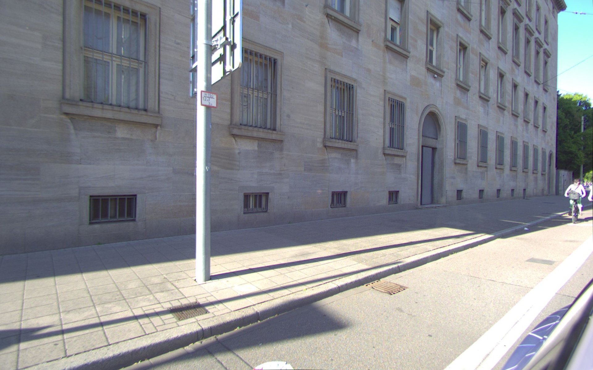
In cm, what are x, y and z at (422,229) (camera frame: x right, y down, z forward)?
(365, 131, 863)

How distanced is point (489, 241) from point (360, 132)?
515 centimetres

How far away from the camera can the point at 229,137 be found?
7637 mm

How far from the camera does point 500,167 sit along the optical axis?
20.9 m

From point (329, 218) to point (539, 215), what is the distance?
10191 mm

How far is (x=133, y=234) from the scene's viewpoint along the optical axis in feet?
20.4

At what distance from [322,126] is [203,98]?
19.8ft

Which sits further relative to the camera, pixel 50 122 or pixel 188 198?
pixel 188 198

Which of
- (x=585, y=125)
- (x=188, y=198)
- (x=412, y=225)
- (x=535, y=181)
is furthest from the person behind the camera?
(x=585, y=125)

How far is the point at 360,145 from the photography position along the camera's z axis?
11.0 metres

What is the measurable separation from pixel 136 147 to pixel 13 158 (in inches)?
74.4

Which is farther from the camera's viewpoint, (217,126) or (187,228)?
(217,126)

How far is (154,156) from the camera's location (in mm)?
6483

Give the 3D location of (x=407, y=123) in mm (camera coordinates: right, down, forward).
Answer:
(4892, -2354, 13010)

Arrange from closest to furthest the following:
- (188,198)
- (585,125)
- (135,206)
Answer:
(135,206) → (188,198) → (585,125)

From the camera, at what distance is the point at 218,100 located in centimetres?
431

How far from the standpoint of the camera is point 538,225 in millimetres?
10889

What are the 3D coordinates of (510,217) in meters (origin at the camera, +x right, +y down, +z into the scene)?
(8.55, 1.36, 12.04)

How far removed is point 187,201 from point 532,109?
30.5 metres

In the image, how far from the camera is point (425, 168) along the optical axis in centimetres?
1460

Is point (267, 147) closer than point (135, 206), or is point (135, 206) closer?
point (135, 206)

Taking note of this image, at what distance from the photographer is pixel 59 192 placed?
17.9 feet

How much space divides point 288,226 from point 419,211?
684cm
